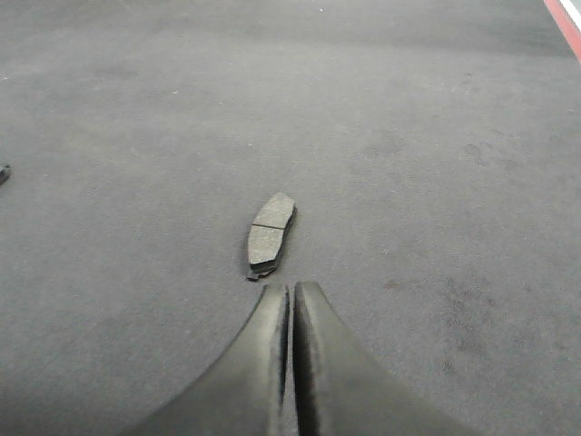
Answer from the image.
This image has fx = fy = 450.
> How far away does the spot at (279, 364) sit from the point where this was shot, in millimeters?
84 millimeters
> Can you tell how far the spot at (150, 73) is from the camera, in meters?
0.721 meters
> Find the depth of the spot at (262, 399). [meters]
0.067 meters
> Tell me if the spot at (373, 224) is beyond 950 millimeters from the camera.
no
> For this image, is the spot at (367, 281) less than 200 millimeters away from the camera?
no
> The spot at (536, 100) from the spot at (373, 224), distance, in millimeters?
365 millimeters
